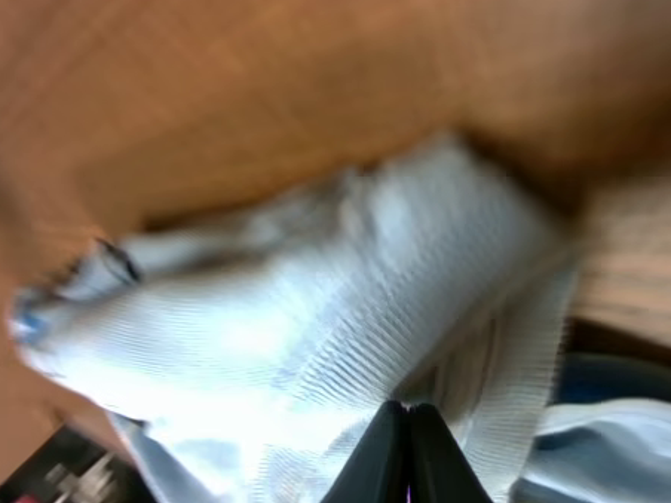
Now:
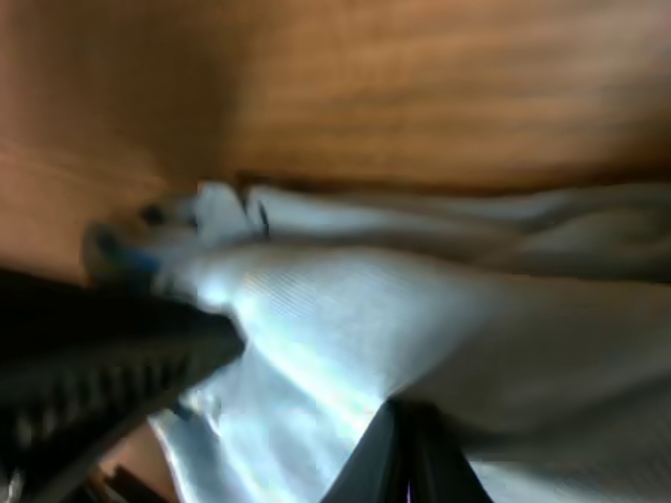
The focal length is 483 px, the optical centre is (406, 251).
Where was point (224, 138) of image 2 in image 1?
[141, 206]
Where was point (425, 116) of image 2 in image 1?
[237, 172]
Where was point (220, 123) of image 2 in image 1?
[134, 196]
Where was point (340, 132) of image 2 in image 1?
[199, 191]
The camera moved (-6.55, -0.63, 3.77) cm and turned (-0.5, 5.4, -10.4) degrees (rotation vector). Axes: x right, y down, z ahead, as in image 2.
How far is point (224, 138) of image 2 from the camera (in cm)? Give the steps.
Same point in image 1: (141, 206)
Lens distortion: small
Without the rotation = (141, 206) rotated by (0.5, -5.4, 10.4) degrees = (92, 145)
Parallax in x = 92 − 224 = -132 px
Pixels from centre = 92 − 406 = -314 px
Depth = (focal length × move right − pixels from centre × move ahead) / parallax = (483 × (-6.55) − (-314) × 3.77) / (-132) = (-3163.65 − (-1183.78)) / (-132) = -1979.87 / (-132) = 15.0 cm
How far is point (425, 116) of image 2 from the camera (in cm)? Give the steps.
Same point in image 1: (237, 172)
Lens distortion: small
Without the rotation = (237, 172) rotated by (0.5, -5.4, 10.4) degrees = (202, 130)
Parallax in x = 202 − 425 = -223 px
Pixels from centre = 202 − 406 = -204 px
Depth = (focal length × move right − pixels from centre × move ahead) / parallax = (483 × (-6.55) − (-204) × 3.77) / (-223) = (-3163.65 − (-769.08)) / (-223) = -2394.57 / (-223) = 10.7 cm
